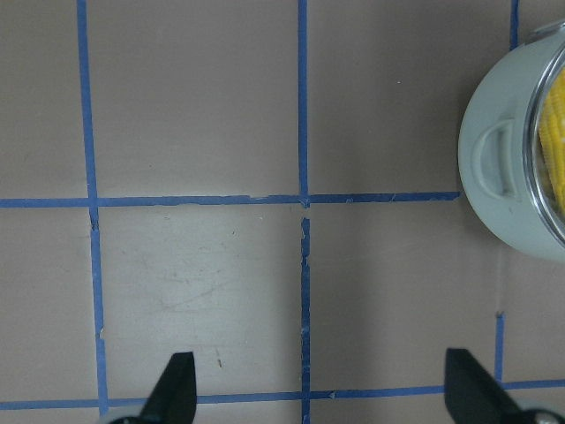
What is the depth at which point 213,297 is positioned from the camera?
0.482m

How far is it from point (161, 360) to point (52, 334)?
0.427 ft

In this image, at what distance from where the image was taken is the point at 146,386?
1.602ft

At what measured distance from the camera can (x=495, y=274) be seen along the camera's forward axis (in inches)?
19.59

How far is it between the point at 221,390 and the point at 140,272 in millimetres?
172

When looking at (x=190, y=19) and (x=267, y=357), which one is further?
(x=267, y=357)

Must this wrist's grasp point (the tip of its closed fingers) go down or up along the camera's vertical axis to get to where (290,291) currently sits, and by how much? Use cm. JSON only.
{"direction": "down", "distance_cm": 3.6}

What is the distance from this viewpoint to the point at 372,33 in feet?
1.520

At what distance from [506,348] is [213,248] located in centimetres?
38.1

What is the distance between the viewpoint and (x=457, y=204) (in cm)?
48.7

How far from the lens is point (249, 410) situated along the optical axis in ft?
1.632

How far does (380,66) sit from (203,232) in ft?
0.912

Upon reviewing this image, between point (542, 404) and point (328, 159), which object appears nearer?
point (328, 159)

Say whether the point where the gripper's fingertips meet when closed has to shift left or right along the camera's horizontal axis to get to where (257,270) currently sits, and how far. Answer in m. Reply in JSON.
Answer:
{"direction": "left", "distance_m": 0.045}

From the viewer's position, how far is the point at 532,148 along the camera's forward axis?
34.8 cm

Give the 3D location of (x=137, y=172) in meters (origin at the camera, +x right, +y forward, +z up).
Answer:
(-0.167, 0.465, 0.046)

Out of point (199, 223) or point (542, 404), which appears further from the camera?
point (542, 404)

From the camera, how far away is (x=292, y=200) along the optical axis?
477mm

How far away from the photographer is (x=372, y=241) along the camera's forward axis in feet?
1.595

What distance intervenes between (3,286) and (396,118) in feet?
1.617

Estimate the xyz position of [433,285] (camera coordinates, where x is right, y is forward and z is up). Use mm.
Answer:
(179, 495, -87)

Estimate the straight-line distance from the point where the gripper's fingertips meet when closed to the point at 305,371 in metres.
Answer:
0.362

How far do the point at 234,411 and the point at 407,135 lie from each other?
389 millimetres

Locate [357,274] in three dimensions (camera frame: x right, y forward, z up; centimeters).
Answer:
(8.6, 48.9, -7.2)

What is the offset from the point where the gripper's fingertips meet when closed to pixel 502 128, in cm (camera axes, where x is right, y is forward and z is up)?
(17.9, 19.8, 13.2)
